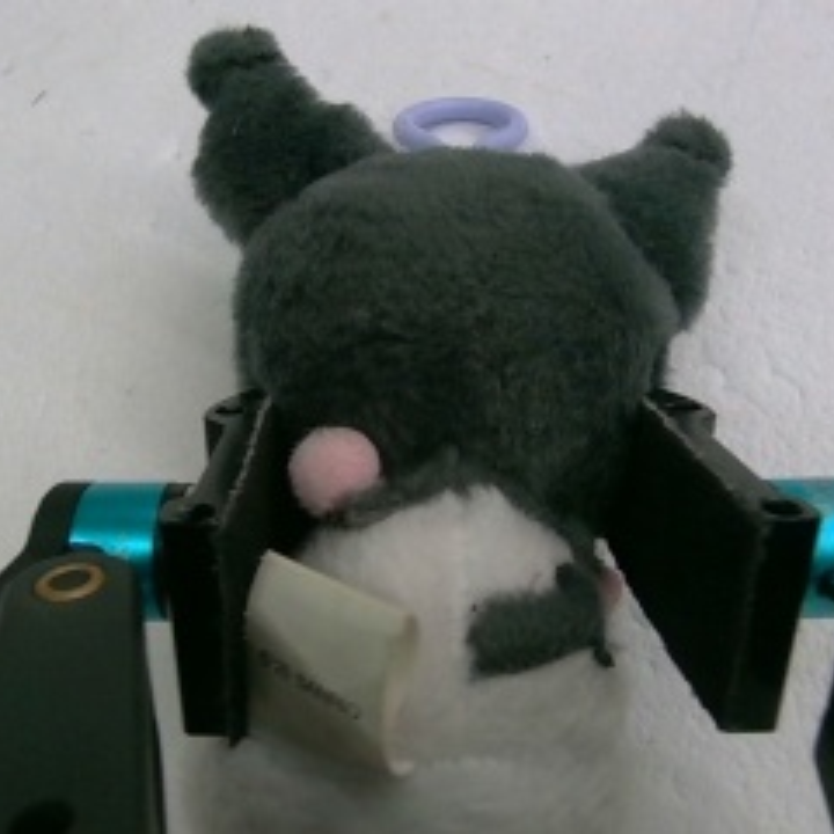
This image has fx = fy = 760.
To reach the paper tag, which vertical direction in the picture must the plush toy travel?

Down.

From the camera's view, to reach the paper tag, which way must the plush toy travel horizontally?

Left.

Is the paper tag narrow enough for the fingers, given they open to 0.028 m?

Yes.

